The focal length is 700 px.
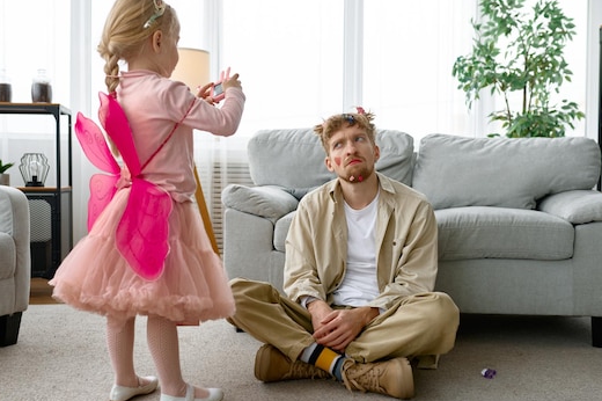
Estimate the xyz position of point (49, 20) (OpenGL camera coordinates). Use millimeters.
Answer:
(-1524, 1090, -4212)

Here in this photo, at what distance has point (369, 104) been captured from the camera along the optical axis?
4.72 meters

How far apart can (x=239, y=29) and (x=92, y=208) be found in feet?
9.59

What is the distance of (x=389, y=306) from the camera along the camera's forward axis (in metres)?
2.02

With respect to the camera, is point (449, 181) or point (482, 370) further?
point (449, 181)

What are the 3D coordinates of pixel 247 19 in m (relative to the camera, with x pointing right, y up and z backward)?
(-0.35, 1.17, -4.53)

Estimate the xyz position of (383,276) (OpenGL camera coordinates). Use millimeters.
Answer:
(254, -232, -2149)

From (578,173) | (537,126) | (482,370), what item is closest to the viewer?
(482,370)

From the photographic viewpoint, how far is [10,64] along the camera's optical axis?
4.20 m

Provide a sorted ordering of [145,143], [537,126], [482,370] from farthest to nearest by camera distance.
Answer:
[537,126], [482,370], [145,143]

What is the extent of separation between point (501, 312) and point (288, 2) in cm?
283

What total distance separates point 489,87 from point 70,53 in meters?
2.75

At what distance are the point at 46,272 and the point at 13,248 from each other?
1362mm

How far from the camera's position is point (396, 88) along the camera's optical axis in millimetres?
4731

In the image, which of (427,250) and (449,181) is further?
(449,181)

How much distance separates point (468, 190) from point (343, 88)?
79.1 inches

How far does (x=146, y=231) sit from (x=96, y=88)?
2.98 meters

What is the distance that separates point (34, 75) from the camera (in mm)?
4224

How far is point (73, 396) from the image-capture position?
183 centimetres

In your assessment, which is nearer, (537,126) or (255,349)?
(255,349)

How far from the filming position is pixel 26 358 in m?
2.22

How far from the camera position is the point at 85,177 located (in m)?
4.33

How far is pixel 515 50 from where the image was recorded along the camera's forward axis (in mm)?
4581
